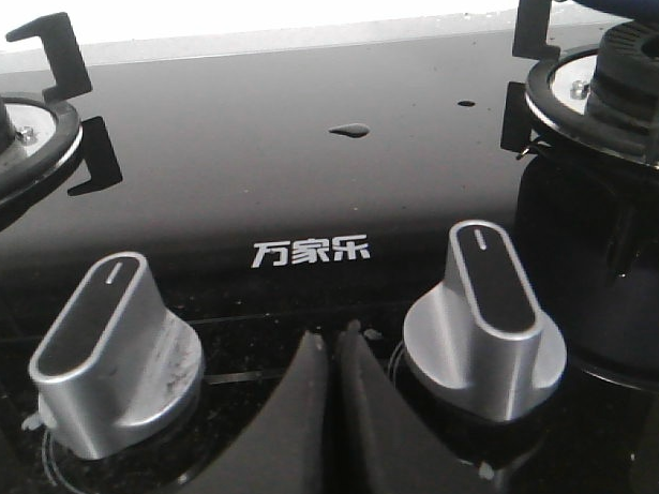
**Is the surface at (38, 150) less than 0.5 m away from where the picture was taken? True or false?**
True.

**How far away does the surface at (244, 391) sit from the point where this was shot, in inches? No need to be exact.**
6 in.

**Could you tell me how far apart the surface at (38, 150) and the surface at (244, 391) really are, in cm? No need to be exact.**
21 cm.

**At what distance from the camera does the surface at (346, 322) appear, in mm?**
180 mm.

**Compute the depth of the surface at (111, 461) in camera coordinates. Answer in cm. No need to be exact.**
14 cm.

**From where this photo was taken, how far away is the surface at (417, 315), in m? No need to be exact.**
0.15 m.

